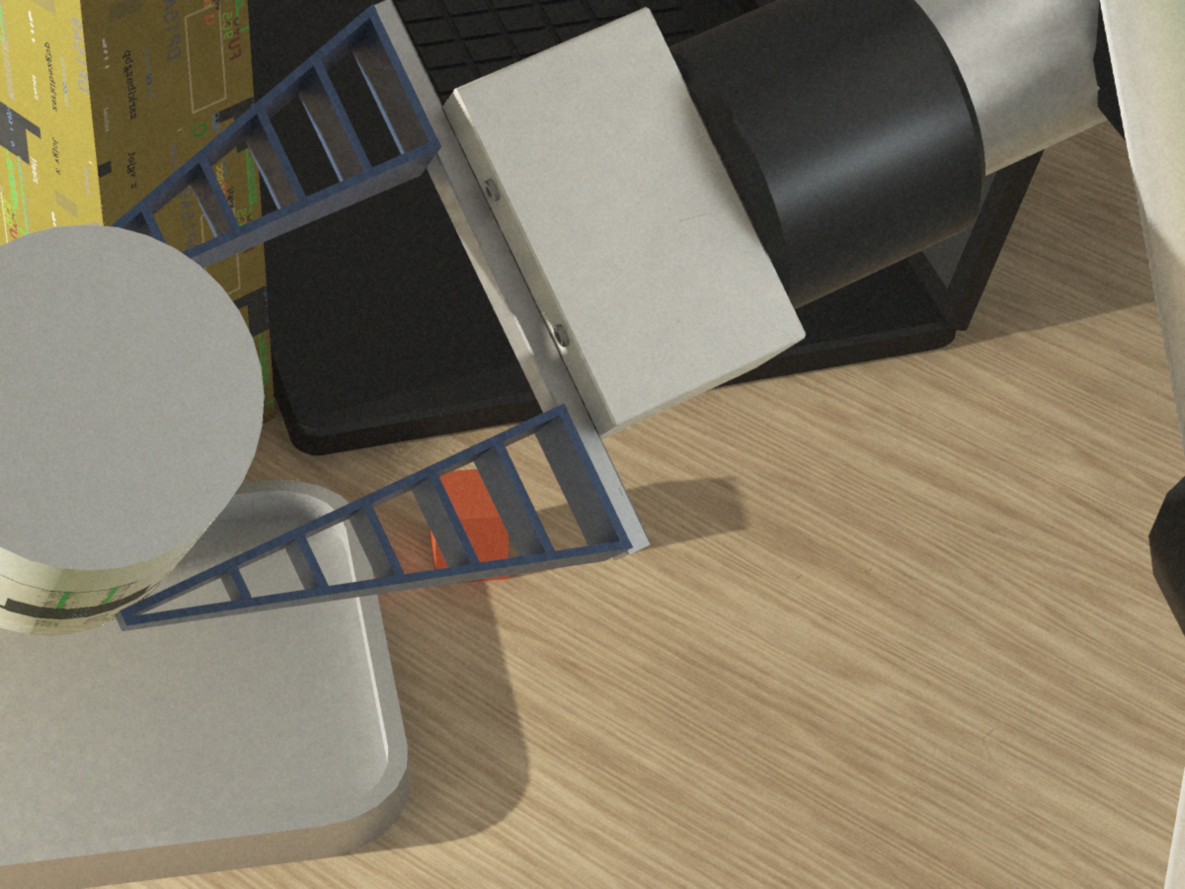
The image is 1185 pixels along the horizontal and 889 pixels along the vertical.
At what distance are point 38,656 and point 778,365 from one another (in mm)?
284

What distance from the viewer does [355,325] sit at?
3.672ft

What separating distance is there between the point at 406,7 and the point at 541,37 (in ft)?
0.198

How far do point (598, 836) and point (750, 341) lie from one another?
0.995 ft

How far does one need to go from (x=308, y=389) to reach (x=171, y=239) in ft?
0.304

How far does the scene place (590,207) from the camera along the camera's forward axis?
2.180ft

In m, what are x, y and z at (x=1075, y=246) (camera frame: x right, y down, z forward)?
(0.181, -0.074, 1.184)

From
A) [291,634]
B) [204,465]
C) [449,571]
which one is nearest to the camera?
[204,465]

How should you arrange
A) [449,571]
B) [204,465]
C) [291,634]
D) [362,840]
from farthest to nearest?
[291,634], [362,840], [449,571], [204,465]

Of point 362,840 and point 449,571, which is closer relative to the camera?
point 449,571

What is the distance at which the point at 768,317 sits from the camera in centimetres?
67.0

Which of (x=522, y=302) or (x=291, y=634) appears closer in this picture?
(x=522, y=302)

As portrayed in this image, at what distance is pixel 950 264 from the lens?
44.26 inches

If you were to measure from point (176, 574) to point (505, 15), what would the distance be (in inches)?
14.04

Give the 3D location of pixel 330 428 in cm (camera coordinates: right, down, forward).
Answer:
(-8.9, -0.6, 107.3)

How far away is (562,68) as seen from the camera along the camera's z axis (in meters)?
0.668

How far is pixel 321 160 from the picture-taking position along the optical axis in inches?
47.40

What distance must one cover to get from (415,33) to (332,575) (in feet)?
1.076

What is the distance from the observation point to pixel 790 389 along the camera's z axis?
1.111 meters

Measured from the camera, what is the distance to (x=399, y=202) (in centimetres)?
118.1

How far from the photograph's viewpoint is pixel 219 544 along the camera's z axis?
1037 mm

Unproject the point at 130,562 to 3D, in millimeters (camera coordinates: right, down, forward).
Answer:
(-79, 20, 539)

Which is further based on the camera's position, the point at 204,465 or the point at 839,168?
the point at 839,168
